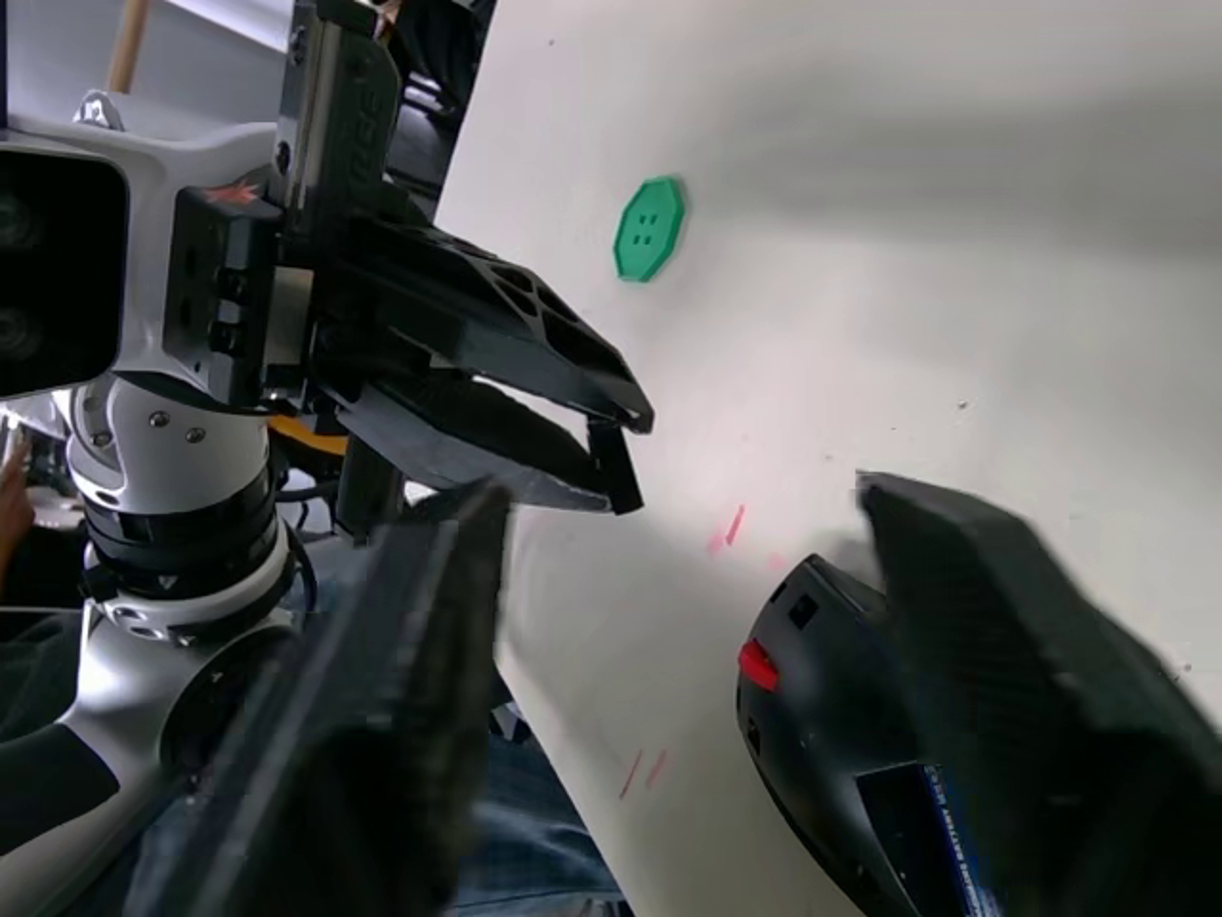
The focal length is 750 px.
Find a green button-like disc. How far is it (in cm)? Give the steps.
Position in the image: (648, 230)
Endpoints: (634, 281), (663, 177)
Apparent size = sqrt((663 - 634)^2 + (281 - 177)^2) = 108 px
Real size ≈ 4.6 cm
Depth = focal length * real size / apparent size = 750 * 4.6 / 108 = 31.9 cm
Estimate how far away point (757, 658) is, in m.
0.194
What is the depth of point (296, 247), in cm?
14.3
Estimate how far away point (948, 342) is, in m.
0.197
